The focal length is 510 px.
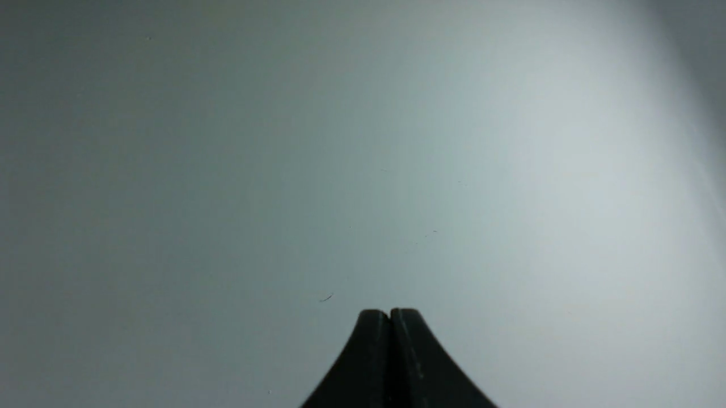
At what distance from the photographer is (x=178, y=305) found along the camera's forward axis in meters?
0.40

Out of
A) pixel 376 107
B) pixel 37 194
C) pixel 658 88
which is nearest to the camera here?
pixel 37 194

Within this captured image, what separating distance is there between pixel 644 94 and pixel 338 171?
351mm

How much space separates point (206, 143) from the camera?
1.483 feet

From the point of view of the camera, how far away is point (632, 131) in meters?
0.54

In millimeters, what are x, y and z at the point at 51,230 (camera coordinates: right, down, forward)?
(-251, 13, 403)

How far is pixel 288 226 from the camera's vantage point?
438 mm

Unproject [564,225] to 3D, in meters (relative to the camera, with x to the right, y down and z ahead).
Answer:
(0.180, 0.011, 0.486)

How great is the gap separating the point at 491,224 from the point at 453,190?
0.05 m

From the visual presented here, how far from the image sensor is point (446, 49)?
0.54 metres

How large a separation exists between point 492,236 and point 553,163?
0.11 m

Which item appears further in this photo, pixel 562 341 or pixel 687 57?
pixel 687 57

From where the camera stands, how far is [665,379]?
17.69 inches

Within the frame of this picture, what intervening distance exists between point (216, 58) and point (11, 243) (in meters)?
0.23

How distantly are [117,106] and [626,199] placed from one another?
481 millimetres

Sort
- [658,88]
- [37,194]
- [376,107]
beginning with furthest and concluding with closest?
[658,88], [376,107], [37,194]

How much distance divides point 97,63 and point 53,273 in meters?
0.19

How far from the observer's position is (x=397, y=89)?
0.51 m

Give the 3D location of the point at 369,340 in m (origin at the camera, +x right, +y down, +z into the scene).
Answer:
(-0.001, 0.024, 0.097)

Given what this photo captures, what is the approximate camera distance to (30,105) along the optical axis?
0.44m

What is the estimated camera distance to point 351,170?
468mm

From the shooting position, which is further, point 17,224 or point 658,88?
point 658,88
